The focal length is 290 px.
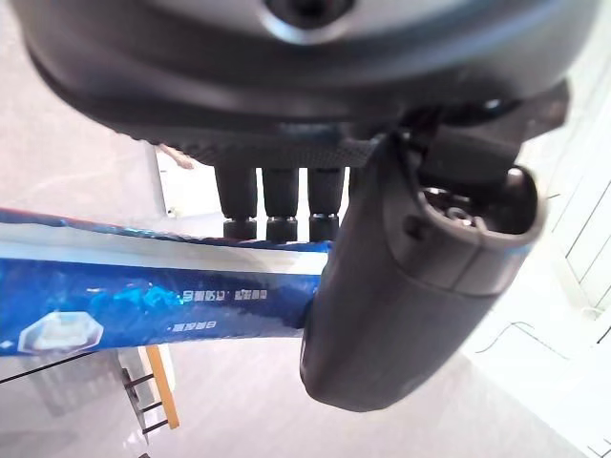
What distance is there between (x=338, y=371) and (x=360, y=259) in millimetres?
36

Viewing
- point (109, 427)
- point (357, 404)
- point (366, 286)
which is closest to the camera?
point (366, 286)

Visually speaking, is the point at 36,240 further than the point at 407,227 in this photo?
Yes

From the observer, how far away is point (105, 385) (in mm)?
491

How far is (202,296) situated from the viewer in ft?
0.297

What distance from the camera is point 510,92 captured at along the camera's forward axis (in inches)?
1.75

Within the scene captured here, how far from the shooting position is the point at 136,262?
8.4 cm

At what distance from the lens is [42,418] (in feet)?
1.505

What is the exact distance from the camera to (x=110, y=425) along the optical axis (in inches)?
21.07

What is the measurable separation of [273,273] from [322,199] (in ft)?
0.162

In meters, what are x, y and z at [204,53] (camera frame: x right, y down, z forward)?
(-0.015, -0.026, 0.041)

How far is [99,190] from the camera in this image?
14.52 inches

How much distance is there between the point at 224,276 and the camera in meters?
0.094

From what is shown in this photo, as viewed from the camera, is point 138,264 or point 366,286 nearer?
point 366,286

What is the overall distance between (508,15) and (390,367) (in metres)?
0.069

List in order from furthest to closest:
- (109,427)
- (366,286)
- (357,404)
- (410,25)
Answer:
(109,427) > (357,404) > (366,286) > (410,25)

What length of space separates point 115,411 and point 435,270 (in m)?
0.681

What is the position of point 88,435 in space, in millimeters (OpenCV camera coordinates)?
(-404, 362, 522)

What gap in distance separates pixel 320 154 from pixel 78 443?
73.3cm

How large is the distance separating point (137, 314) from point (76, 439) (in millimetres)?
661

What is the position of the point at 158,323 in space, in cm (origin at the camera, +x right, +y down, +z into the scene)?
(-4.5, 2.6, 8.6)

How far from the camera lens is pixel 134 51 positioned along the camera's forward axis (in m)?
0.041
